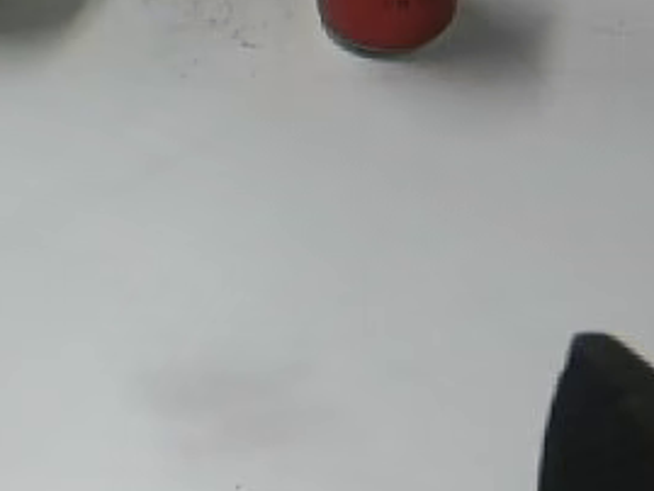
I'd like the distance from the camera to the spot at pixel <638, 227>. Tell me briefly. Somewhere near 416 mm.
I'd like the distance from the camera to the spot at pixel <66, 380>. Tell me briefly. Somewhere near 375 mm.
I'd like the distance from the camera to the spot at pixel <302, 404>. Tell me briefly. Somewhere near 372 mm.
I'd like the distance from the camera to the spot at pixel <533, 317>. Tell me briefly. Somewhere near 393 mm.
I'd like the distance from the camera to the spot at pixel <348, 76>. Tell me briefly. Somewhere near 459 mm.
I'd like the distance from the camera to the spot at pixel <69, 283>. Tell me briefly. Somewhere near 398 mm.
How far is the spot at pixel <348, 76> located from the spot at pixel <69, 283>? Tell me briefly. Around 137 mm.
